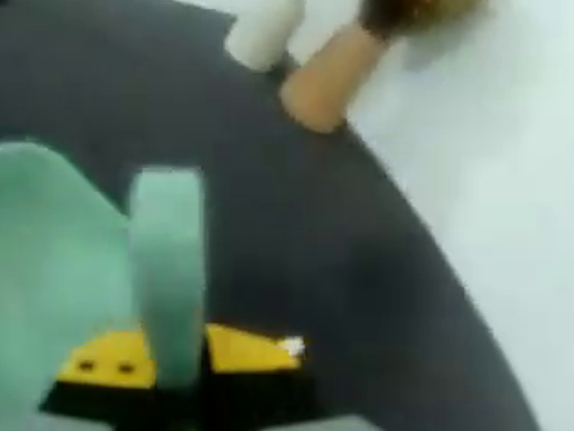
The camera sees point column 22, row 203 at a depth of 0.148 m.
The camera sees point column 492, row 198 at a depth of 0.484 m.
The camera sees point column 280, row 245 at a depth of 0.318 m.
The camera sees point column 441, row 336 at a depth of 0.402 m.
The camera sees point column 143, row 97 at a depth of 0.314 m.
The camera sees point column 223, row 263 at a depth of 0.268 m.
